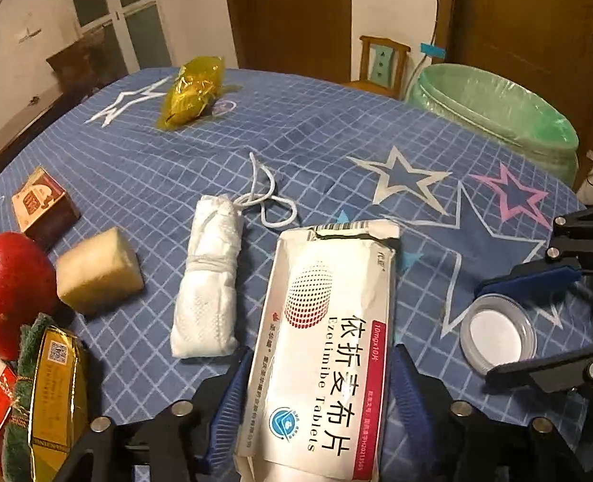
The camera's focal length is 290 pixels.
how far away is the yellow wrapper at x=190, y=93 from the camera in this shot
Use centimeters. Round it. 27 cm
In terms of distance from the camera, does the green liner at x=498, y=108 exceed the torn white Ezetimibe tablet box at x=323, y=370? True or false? true
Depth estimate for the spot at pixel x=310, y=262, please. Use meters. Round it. 0.12 m
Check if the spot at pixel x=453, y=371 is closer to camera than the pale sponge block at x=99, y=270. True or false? true
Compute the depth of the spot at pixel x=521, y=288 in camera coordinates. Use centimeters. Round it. 11 cm
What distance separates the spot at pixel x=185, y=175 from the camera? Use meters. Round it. 0.21 m
